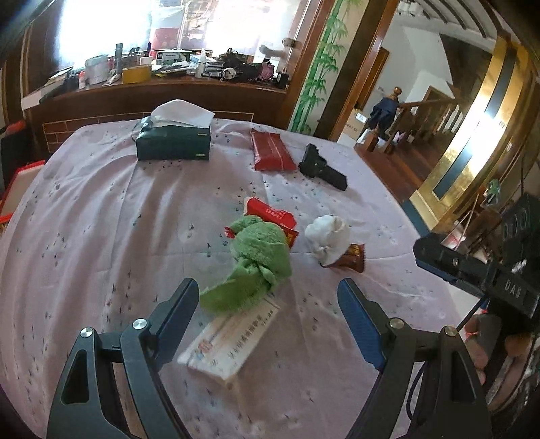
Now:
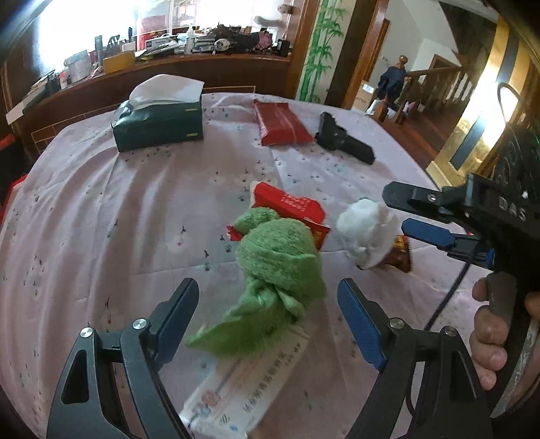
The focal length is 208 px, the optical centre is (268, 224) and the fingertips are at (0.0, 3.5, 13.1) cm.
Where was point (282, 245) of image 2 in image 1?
[263, 237]
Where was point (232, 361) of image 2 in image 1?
[223, 317]
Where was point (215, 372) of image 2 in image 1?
[210, 327]
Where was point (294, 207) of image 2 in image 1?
[274, 216]
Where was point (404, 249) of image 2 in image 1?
[359, 254]
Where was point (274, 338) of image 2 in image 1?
[254, 298]
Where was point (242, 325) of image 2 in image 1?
[234, 287]
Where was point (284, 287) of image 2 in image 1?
[263, 263]
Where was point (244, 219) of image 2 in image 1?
[238, 222]
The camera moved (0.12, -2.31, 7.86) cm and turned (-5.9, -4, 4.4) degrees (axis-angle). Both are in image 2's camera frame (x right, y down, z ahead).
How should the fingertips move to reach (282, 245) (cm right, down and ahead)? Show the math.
Same point in image 1: (263, 237)
Lens distortion: small
Corrected for the turn = (263, 237) rotated by (5.9, 4, -4.4) degrees = (278, 215)
Disparity in y = 215 − 245 = -30 px
Pixels from centre = 215 − 224 = -9 px
Depth = (focal length × move down − pixels from centre × move ahead) / disparity = (208 × (-2.31) − (-9) × 7.86) / (-30) = (-480.48 − (-70.74)) / (-30) = -409.74 / (-30) = 13.7 cm
Right of the camera = (x − centre x) × depth / focal length = (282 − 268) × 13.7 / 208 = 0.9 cm
Down from the camera = (y − centre y) × depth / focal length = (245 − 224) × 13.7 / 208 = 1.4 cm
From the fingertips = (right, down, depth) − fingertips = (0.9, 1.4, 13.7) − (0.0, 3.5, 13.1) = (0.9, -2.1, 0.6) cm
Between the fingers? no
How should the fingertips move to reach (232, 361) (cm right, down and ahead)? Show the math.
Same point in image 1: (223, 317)
Lens distortion: too large to triangulate
Estimated depth ≈ 13.1 cm
Right of the camera ≈ -2.8 cm
Down from the camera ≈ 10.4 cm
From the fingertips = (right, down, depth) − fingertips = (-2.8, 10.4, 13.1) − (0.0, 3.5, 13.1) = (-2.8, 6.9, 0.0) cm
Between the fingers? no
